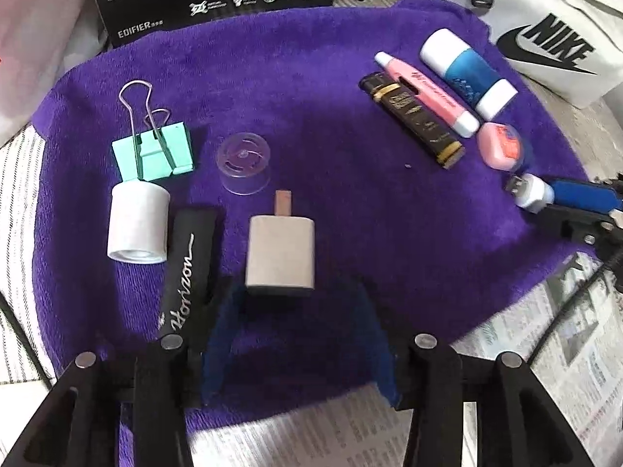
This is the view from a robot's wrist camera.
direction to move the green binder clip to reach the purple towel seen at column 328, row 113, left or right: right
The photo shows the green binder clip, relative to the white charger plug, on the left.
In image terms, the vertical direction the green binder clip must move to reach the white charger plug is down.
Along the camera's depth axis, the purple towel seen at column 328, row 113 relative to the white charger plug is farther.
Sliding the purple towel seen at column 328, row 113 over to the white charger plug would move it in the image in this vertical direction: down.
